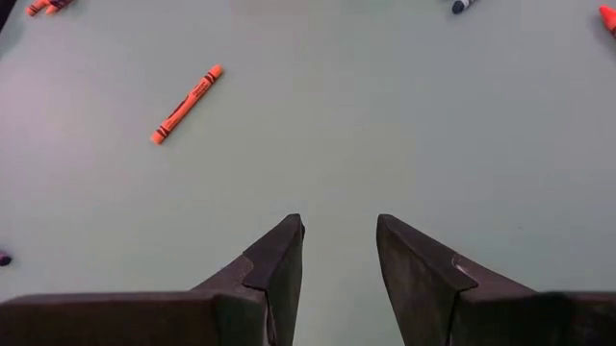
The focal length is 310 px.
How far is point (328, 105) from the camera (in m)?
0.236
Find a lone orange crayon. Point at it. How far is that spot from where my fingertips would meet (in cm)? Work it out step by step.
Where the fingertips would meet: at (339, 230), depth: about 11.0 cm
Lone orange crayon: at (188, 103), depth: about 26.3 cm
Forward = object depth - fingertip depth = 26.3 - 11.0 = 15.3 cm
Right of the fingertips: about -11.4 cm
Down from the fingertips: about -8.1 cm
Distance = sqrt(forward^2 + right^2 + down^2) = sqrt(15.3^2 + (-11.4)^2 + (-8.1)^2) = 20.7 cm
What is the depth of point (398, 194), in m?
0.198
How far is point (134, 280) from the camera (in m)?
0.221
